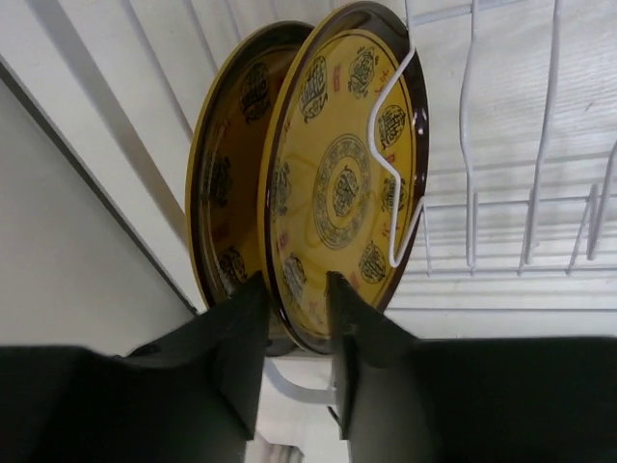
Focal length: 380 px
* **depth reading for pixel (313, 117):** 5.8 inches
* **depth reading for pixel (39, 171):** 13.8 inches
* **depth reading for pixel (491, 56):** 7.6 inches
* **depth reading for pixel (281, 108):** 4.7 inches
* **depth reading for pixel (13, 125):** 13.2 inches
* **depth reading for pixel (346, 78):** 6.2 inches
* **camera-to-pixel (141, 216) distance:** 13.1 inches
